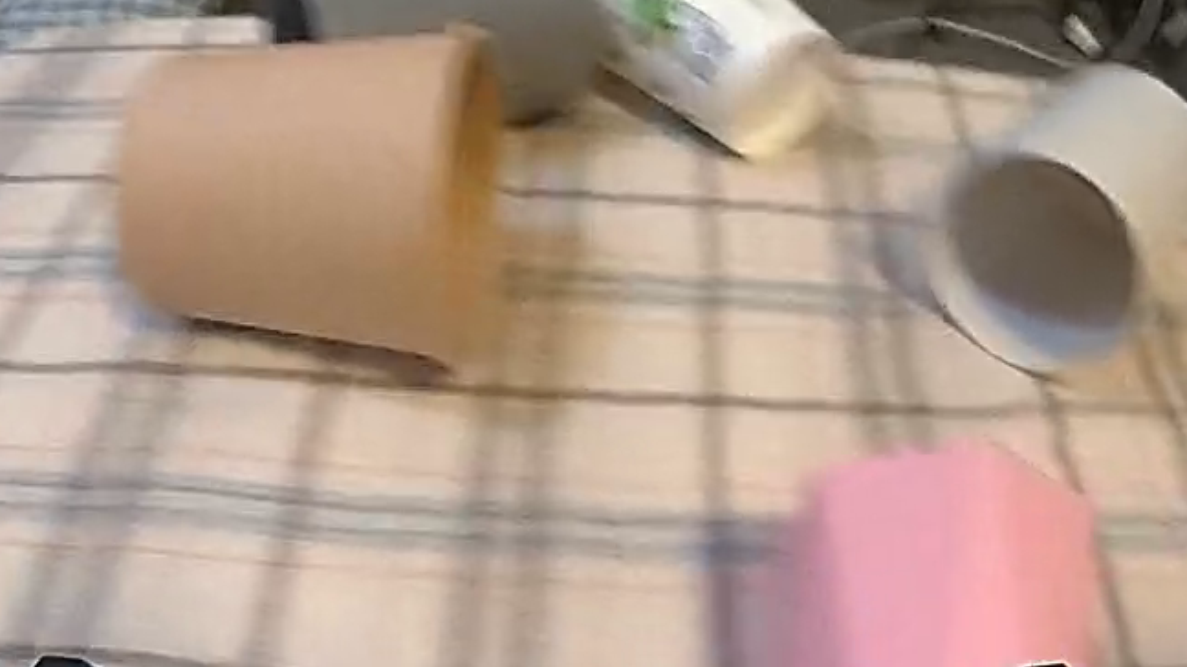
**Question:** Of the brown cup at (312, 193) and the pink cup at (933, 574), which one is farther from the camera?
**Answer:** The brown cup

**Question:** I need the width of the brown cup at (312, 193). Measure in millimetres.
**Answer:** Approx. 73 mm

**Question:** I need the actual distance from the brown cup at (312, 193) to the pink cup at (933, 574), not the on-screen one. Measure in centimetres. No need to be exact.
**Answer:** Approx. 16 cm

